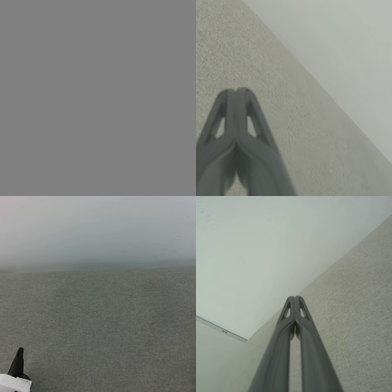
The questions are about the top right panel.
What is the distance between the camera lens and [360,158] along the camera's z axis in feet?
1.60

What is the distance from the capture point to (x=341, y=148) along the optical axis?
1.445 ft

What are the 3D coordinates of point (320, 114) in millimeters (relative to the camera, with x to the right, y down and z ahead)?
(35, 22, 440)

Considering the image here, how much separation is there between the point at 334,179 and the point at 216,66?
0.20 m

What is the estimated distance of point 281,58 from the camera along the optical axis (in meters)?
0.42

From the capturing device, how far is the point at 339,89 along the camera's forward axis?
0.82 metres

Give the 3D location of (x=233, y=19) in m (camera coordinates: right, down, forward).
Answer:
(-0.073, -0.096, 0.355)

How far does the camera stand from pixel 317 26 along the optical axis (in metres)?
0.69

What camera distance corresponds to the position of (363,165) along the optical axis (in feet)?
1.59

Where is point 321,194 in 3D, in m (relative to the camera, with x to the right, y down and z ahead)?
(0.027, 0.101, 0.333)

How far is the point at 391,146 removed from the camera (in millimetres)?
968

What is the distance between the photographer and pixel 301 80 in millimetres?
441

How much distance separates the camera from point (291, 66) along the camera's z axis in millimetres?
436
